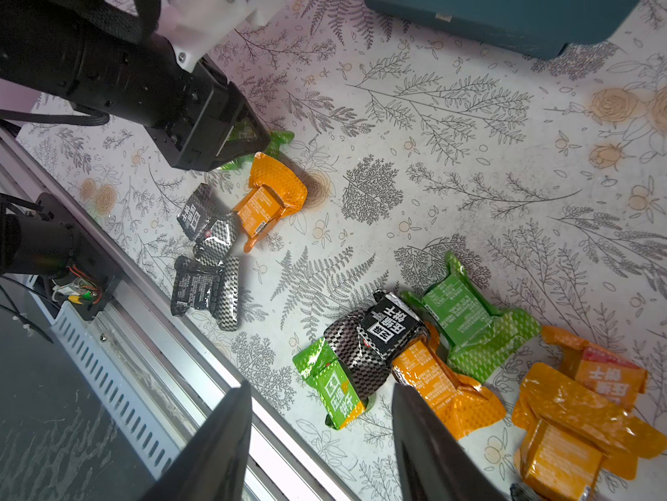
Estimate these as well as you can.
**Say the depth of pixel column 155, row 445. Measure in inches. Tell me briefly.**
11.1 inches.

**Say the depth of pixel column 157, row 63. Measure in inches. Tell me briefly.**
6.1 inches.

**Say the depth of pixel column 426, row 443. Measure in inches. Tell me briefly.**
2.8 inches.

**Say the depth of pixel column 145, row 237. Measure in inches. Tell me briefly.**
13.0 inches.

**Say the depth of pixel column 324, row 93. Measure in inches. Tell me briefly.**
11.7 inches.

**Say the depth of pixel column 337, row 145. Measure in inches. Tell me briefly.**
11.3 inches.

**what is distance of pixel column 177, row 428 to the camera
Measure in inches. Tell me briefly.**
About 11.1 inches.

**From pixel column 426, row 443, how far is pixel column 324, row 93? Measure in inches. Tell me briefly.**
About 12.0 inches.

